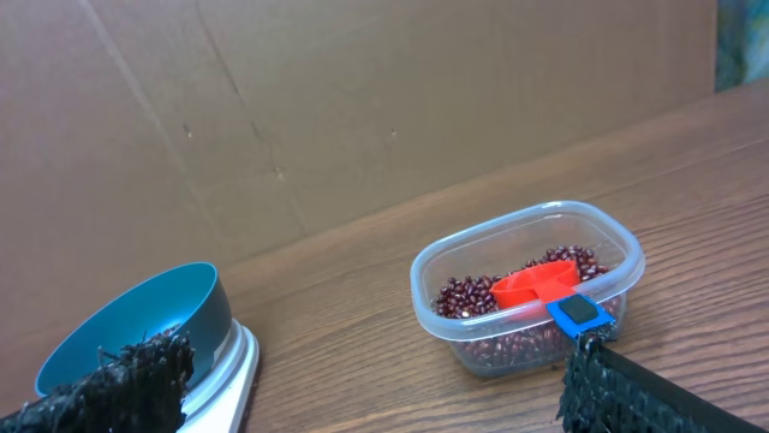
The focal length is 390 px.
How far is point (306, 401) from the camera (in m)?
0.338
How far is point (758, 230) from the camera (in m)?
0.321
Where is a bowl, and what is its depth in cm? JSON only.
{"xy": [180, 298], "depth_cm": 44.1}
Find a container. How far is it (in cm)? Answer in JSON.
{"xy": [502, 342], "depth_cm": 25.7}
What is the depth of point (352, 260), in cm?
52.5
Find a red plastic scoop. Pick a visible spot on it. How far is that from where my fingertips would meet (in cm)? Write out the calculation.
Where the fingertips would meet: pixel (380, 358), depth ≈ 9.5 cm
Red plastic scoop: pixel (543, 283), depth ≈ 26.7 cm
Forward = object depth − fingertip depth = 26.7 − 9.5 = 17.2 cm
Right of the fingertips ≈ 11.2 cm
Down from the fingertips ≈ 1.2 cm
Distance = √(forward² + right² + down²) = √(17.2² + 11.2² + 1.2²) = 20.6 cm
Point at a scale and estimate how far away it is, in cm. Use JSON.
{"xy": [214, 403], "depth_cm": 34.0}
